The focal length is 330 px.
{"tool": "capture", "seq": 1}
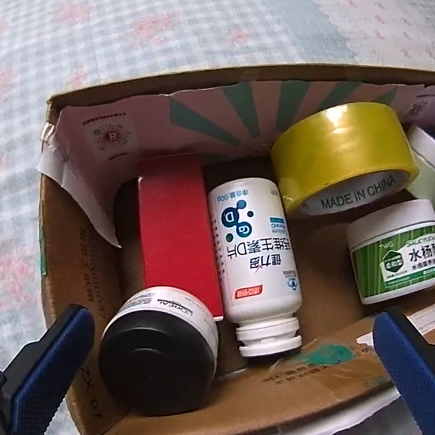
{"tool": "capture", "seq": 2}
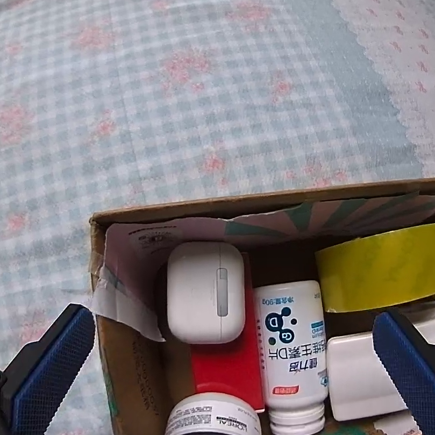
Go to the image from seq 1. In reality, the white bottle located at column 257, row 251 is 47 mm wide.
